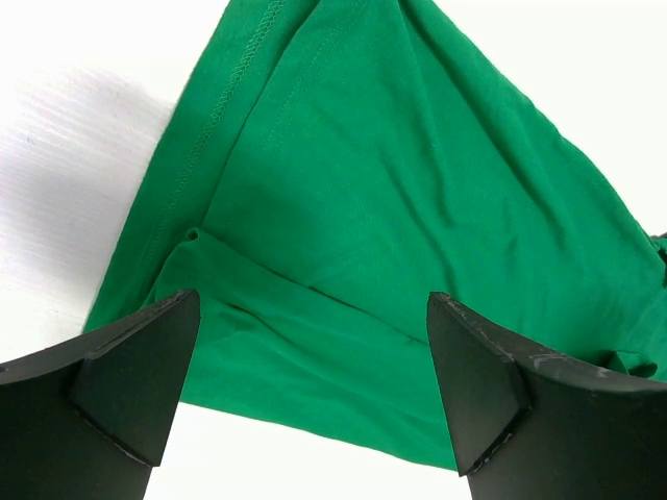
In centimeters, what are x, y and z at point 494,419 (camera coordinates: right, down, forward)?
(3.7, 3.6, 8.9)

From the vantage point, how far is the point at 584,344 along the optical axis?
1.294 ft

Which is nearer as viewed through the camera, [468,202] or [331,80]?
[331,80]

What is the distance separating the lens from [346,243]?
0.25 m

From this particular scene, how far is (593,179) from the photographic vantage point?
0.941ft

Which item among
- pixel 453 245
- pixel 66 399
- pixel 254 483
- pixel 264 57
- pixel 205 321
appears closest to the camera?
pixel 66 399

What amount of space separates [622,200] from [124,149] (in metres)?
0.35

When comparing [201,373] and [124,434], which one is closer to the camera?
[124,434]

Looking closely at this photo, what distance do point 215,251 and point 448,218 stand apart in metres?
0.15

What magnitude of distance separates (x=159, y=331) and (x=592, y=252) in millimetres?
337

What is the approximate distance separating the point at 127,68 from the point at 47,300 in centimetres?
12.9

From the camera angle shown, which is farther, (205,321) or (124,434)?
(205,321)

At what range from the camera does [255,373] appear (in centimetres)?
27.9

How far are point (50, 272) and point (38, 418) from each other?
0.560 ft

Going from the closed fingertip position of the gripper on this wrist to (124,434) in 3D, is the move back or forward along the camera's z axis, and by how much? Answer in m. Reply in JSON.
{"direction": "back", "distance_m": 0.052}

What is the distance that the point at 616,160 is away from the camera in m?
0.29

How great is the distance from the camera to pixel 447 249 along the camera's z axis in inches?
10.99

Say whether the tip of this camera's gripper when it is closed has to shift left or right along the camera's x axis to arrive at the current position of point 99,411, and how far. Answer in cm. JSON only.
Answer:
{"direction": "left", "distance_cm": 4.3}

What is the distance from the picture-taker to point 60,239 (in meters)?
0.20

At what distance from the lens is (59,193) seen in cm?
19.3

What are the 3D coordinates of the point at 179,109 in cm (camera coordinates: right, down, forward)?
(-6.8, -6.7, 18.9)

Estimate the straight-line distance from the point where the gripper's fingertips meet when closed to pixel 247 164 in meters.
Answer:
0.09

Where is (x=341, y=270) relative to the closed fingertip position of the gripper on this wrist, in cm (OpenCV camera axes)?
(1.5, -0.6, 11.2)

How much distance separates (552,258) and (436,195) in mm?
130

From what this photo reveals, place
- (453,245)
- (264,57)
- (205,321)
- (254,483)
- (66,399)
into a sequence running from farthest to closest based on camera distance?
(254,483) → (453,245) → (205,321) → (264,57) → (66,399)

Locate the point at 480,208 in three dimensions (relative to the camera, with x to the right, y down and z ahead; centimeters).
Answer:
(10.3, -3.0, 27.0)

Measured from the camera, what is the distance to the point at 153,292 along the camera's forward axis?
218 mm
